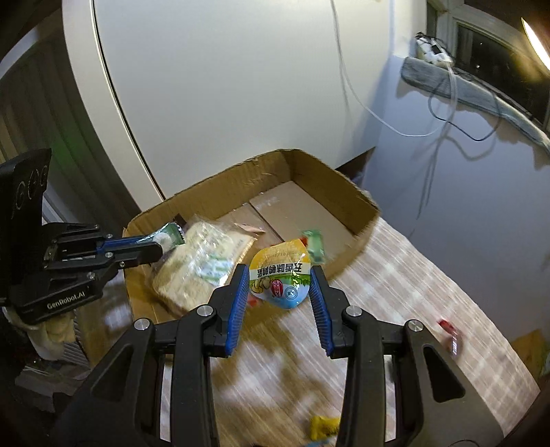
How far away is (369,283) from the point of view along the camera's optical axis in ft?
0.698

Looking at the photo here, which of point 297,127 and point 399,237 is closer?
point 399,237

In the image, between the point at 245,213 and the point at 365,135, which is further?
the point at 365,135

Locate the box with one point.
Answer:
[361,203]

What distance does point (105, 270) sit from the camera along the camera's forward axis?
11.0 centimetres

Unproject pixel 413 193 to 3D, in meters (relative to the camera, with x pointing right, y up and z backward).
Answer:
(0.446, 0.080, -0.585)

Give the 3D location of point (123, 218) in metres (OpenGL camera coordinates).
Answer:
(-0.338, -0.003, -0.383)

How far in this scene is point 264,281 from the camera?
11.9 cm

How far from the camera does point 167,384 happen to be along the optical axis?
0.464ft

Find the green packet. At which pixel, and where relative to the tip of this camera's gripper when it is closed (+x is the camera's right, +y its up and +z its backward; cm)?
(168, 237), offset (-9.2, 2.0, -3.5)

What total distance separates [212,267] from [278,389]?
0.137 metres

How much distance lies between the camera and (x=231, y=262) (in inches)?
8.00

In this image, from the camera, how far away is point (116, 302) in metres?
0.209

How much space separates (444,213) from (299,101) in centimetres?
53.9

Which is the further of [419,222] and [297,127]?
[419,222]

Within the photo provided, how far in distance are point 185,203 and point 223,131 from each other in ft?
0.425

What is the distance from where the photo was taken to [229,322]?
74mm

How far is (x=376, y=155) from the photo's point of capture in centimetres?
65.2

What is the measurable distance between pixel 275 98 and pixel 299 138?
11.3cm
